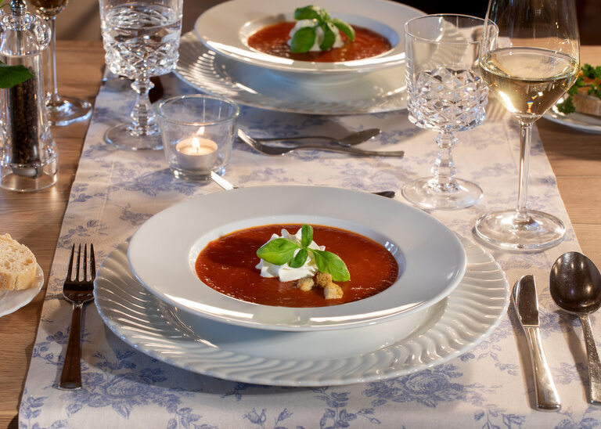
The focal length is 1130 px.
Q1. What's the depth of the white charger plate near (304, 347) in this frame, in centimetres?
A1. 75.7 centimetres

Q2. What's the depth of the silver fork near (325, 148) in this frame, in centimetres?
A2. 109.6 centimetres

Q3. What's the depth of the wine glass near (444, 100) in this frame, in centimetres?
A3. 98.8 centimetres

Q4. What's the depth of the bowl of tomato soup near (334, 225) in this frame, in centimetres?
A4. 86.9 centimetres

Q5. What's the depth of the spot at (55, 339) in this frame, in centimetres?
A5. 79.6 centimetres

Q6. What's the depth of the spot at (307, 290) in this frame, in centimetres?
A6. 77.7 centimetres

